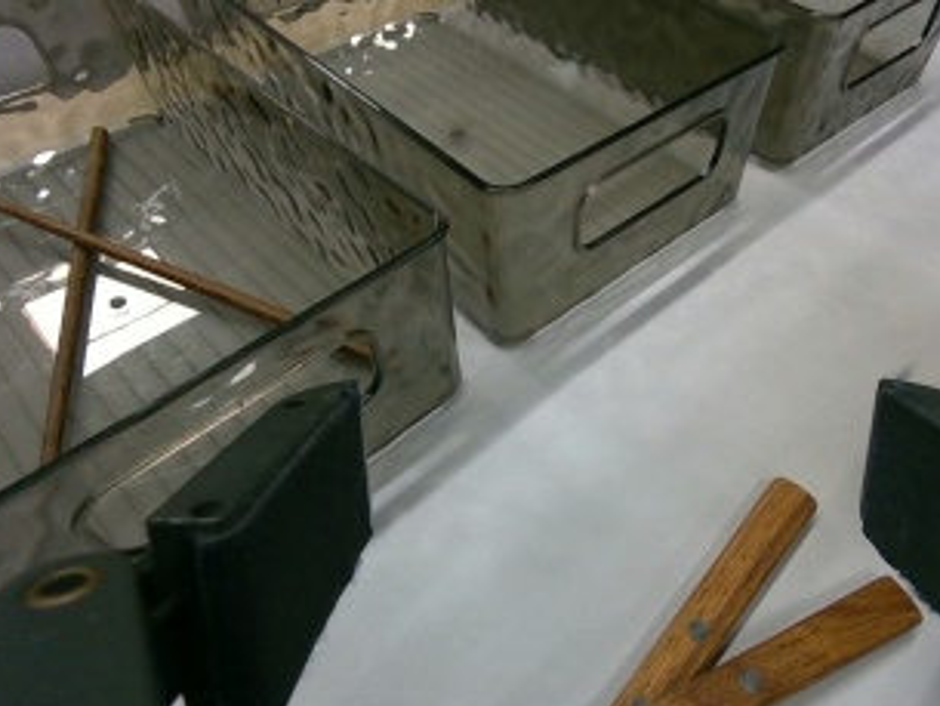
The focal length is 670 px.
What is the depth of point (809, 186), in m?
0.334
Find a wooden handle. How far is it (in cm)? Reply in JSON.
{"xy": [688, 648], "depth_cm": 18.6}
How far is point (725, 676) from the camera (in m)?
0.175
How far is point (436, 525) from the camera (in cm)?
21.7
